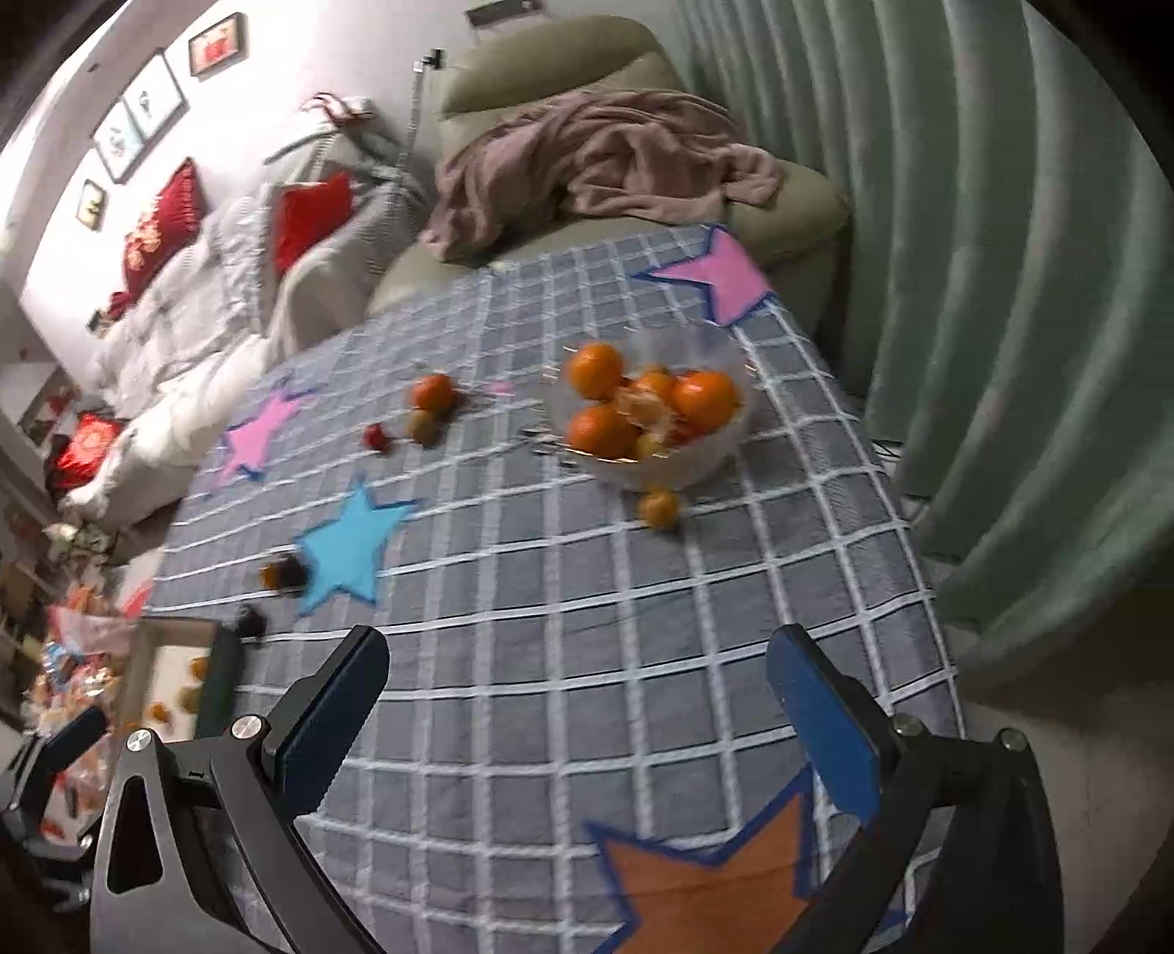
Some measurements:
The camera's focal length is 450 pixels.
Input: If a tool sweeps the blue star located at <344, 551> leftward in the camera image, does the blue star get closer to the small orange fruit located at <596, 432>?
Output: no
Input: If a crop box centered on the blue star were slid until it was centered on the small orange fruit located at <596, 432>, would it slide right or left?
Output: right
